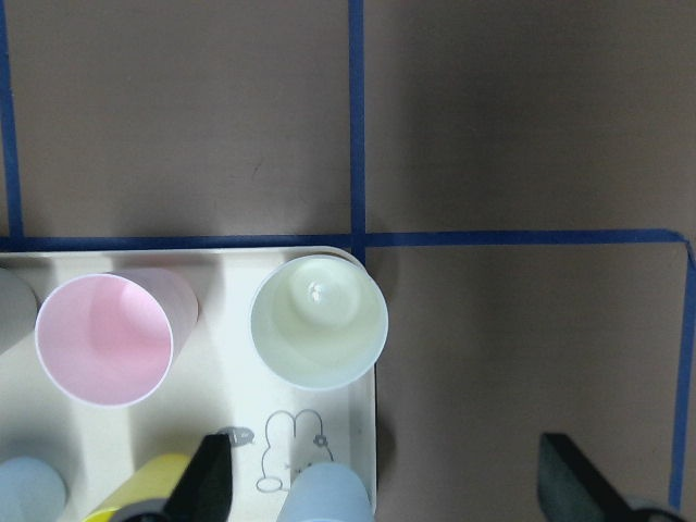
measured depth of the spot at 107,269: 34.4 cm.
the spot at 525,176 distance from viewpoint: 34.3 cm.
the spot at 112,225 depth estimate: 34.4 cm.
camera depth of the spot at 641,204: 34.7 cm.
